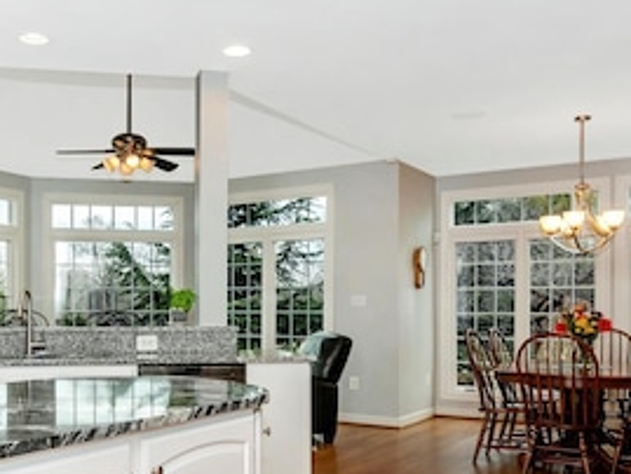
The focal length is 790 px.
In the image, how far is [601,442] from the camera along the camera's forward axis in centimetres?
619

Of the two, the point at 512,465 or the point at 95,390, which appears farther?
the point at 512,465

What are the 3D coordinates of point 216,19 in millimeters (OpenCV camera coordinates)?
(-509, -1076, 3973)

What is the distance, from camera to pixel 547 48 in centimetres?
470

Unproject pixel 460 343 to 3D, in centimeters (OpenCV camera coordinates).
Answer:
(146, 114, 862)

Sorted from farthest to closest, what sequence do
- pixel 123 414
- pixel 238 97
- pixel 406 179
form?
pixel 406 179 → pixel 238 97 → pixel 123 414

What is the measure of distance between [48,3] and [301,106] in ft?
7.90

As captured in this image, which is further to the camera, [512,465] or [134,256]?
[134,256]

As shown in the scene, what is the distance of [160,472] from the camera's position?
1937mm

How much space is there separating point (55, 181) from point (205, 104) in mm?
4564

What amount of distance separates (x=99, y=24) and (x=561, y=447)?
434cm

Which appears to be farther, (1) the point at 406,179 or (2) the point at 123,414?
(1) the point at 406,179

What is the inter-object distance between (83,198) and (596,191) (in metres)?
5.31

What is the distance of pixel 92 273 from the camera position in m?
8.88

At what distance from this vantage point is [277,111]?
231 inches

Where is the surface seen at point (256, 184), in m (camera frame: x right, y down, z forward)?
(-0.69, -0.57, 8.78)

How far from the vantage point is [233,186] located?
8.97 m

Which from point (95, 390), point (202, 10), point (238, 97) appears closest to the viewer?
point (95, 390)

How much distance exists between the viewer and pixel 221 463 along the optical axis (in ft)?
7.29

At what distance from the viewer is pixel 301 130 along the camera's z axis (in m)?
6.71

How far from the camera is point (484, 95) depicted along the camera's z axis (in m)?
5.61

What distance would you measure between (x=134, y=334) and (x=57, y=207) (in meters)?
5.01

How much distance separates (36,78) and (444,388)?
18.1ft
